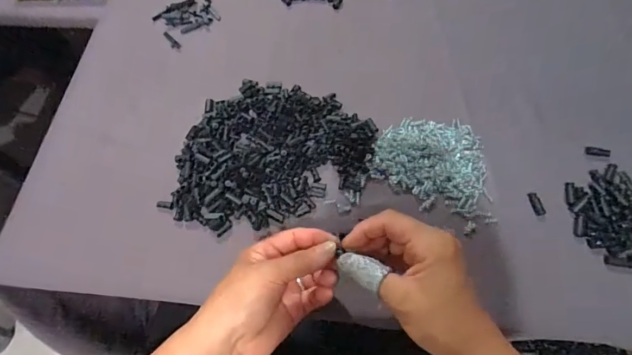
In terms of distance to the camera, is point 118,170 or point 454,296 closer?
point 454,296

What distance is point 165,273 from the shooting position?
21.50 inches

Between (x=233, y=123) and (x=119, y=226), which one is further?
(x=119, y=226)

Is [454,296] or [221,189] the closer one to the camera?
[454,296]

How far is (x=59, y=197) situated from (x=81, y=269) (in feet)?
0.29

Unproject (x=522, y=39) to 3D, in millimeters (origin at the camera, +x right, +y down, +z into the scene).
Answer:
(310, -207, 604)

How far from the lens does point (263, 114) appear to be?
46.1 cm

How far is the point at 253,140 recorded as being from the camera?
1.460 feet

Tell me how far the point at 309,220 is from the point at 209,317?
155 millimetres

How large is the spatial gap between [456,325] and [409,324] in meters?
0.03

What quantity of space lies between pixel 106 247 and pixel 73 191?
0.266ft

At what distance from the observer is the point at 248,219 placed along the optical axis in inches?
16.16

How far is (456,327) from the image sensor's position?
27.2 centimetres

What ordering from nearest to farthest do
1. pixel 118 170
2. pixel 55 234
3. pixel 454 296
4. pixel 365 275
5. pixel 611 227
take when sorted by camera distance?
pixel 454 296 < pixel 365 275 < pixel 611 227 < pixel 55 234 < pixel 118 170

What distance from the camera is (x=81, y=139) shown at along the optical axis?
47.5 centimetres

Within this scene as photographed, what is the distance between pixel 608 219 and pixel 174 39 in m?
0.54

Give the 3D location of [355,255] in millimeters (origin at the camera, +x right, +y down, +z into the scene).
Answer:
(31, 61, 313)

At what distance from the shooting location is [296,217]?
0.41 meters

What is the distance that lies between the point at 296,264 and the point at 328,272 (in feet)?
0.11

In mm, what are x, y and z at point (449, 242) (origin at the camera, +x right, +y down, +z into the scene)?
(91, 44, 273)

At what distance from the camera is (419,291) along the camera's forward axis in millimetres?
281

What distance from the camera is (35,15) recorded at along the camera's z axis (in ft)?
2.00

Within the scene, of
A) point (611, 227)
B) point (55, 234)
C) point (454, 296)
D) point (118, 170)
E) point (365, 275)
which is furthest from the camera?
point (118, 170)
